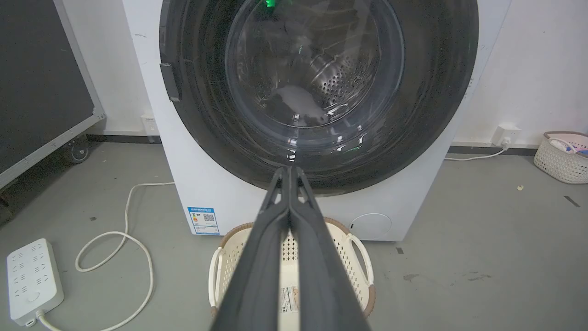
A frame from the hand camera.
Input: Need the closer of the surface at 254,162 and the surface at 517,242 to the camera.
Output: surface at 254,162
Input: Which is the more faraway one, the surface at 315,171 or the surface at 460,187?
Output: surface at 460,187
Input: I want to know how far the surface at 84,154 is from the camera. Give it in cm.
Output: 100.3
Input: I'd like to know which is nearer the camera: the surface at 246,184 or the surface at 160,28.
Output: surface at 160,28
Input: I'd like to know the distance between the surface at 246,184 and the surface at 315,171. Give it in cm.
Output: 17.6
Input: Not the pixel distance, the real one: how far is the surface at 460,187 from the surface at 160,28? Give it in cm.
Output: 109.8
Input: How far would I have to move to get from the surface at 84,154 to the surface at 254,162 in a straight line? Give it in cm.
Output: 104.3
